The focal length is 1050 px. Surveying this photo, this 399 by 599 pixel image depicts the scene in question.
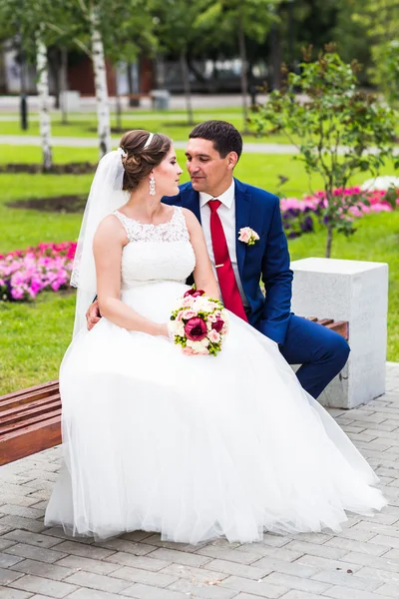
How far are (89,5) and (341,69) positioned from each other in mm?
8766

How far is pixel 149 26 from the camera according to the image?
31359mm

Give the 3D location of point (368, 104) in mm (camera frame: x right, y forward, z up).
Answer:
(1581, 9797, 1824)

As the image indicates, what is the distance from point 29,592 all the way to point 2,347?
4.48 metres

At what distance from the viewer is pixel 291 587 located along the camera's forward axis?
4148 mm

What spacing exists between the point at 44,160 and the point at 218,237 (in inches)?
627

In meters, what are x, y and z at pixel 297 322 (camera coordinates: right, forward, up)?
(0.55, 5.82, -0.13)

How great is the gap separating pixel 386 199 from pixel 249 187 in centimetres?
490

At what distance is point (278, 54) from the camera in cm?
5178

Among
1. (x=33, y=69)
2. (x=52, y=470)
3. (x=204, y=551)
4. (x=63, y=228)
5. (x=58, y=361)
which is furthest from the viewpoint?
(x=33, y=69)

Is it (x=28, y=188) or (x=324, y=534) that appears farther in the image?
(x=28, y=188)

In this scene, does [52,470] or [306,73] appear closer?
[52,470]

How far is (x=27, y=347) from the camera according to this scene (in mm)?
8383

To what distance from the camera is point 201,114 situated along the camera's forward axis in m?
40.8

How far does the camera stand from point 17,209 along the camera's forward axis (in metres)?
16.1

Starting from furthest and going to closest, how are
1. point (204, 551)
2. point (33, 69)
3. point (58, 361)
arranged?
point (33, 69), point (58, 361), point (204, 551)

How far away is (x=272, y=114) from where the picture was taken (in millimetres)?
9820

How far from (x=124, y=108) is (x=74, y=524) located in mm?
44020

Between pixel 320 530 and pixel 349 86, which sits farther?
pixel 349 86

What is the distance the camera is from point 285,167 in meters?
21.1

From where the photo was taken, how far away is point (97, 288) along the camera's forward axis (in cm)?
507

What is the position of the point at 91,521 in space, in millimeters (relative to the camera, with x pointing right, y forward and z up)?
(-474, 4590, -972)

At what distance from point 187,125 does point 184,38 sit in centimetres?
664
